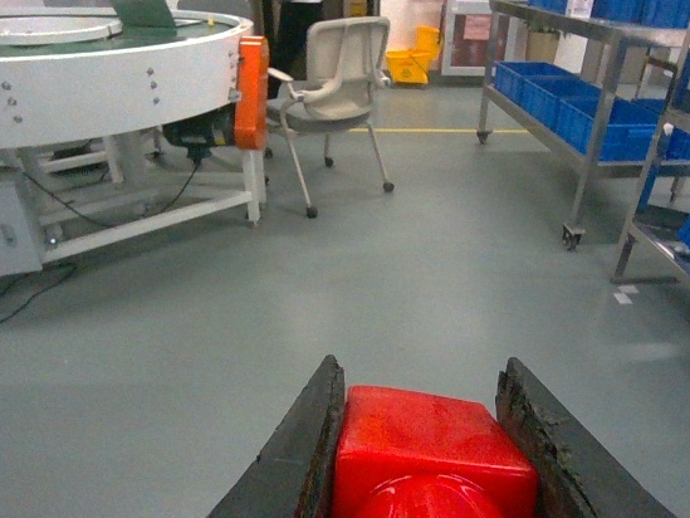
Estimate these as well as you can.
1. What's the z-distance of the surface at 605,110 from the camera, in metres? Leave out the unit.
1.88
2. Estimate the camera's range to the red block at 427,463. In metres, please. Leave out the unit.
0.08
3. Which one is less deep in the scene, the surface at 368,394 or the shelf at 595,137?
surface at 368,394
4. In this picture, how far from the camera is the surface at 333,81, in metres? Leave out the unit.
2.21
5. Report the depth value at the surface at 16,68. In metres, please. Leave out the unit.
1.41
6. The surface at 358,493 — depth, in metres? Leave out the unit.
0.08
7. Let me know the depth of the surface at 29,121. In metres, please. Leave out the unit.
1.47
